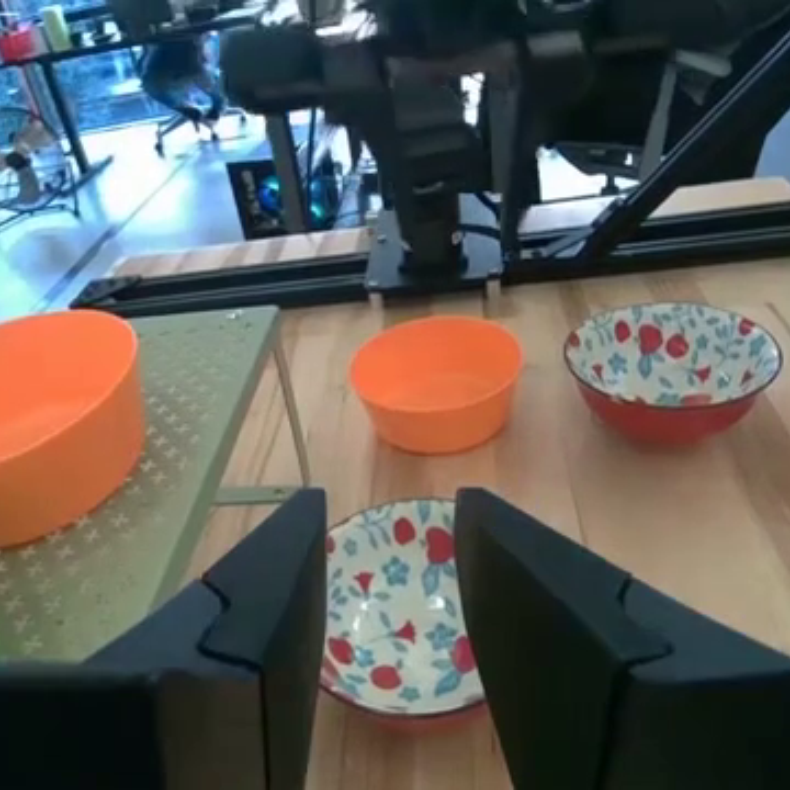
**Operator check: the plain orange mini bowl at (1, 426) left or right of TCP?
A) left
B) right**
A)

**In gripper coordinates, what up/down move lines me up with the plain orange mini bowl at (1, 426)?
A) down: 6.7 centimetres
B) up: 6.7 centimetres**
A)

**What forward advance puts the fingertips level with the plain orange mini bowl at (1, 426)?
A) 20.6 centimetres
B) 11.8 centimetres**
A)

